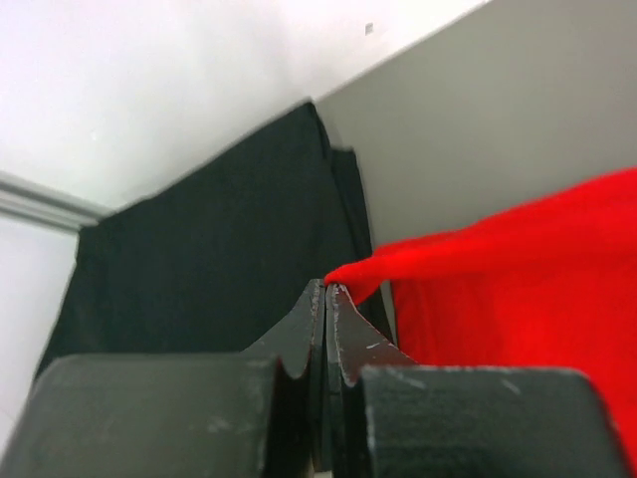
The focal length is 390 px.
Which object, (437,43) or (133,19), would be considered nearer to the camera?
(133,19)

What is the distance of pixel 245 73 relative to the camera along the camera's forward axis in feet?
1.013

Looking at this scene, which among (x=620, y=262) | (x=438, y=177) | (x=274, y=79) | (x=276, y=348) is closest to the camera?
(x=276, y=348)

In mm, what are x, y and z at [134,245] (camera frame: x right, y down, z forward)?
(-153, 5, 314)

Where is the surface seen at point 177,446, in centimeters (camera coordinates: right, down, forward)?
(-1.1, 1.6, 3.0)

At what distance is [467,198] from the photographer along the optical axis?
0.266m

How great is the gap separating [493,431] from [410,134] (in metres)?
0.290

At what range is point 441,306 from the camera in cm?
23.6

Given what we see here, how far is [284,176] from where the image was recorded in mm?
273

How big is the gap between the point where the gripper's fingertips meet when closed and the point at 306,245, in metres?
0.105

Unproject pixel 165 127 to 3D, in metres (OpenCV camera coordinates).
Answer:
(-0.139, -0.098, 0.340)

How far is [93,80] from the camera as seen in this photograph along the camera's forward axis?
11.08 inches

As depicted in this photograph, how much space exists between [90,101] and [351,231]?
0.746 ft

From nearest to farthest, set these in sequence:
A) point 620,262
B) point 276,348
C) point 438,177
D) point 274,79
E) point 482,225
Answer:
point 276,348, point 620,262, point 482,225, point 438,177, point 274,79

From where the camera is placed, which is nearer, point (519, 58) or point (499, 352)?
point (499, 352)

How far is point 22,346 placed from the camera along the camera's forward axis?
32.8 centimetres

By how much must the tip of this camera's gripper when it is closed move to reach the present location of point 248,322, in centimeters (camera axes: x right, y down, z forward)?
(-4.8, 3.3, 9.5)

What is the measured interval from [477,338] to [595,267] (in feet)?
0.242

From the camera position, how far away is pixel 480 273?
0.758 ft

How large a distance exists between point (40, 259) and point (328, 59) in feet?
1.066

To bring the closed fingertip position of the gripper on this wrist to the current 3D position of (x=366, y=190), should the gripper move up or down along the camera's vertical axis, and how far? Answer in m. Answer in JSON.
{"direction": "up", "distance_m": 0.057}

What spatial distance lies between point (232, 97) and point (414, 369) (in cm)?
33.4

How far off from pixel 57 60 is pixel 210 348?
8.70 inches

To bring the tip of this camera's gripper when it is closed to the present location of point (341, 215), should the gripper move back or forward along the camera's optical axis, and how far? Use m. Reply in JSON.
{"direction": "forward", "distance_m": 0.105}

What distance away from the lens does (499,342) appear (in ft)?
0.706

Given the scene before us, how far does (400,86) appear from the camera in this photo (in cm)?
31.3

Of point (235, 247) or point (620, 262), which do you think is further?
point (235, 247)
